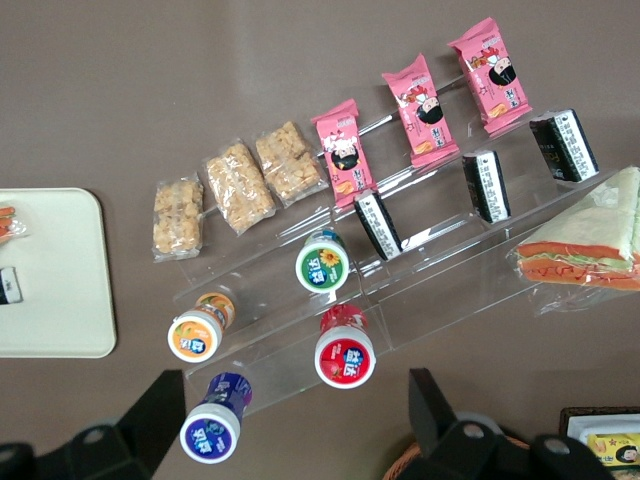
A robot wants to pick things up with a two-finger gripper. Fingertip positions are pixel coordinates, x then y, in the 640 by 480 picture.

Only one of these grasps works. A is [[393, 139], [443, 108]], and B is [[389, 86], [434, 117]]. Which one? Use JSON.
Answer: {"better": "A", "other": "too_narrow"}

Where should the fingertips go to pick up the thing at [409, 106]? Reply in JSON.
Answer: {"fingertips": [[391, 129], [442, 106]]}

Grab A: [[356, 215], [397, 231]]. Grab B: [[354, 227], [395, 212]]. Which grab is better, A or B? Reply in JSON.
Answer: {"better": "B", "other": "finger_hits_object"}

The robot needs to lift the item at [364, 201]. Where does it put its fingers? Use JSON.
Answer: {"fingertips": [[356, 233], [397, 213]]}

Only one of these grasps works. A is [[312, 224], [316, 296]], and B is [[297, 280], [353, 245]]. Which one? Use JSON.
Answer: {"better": "B", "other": "blocked"}

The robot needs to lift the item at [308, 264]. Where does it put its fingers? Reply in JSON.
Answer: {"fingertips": [[290, 254], [357, 267]]}

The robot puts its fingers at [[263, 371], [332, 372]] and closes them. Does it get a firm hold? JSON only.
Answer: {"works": false, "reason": "finger_hits_object"}

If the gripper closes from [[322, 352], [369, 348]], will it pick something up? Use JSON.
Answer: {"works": false, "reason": "too_narrow"}

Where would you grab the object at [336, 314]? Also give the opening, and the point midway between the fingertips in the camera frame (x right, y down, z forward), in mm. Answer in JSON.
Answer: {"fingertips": [[306, 347], [384, 346]], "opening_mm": 75, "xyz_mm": [20, 103, 374]}

